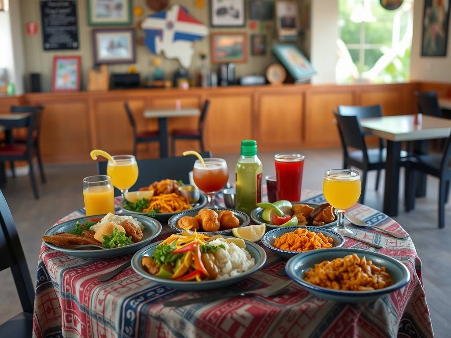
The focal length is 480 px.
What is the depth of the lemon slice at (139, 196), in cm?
179.3
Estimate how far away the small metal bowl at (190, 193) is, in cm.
181.4
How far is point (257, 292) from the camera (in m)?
1.090
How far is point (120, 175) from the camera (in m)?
1.871
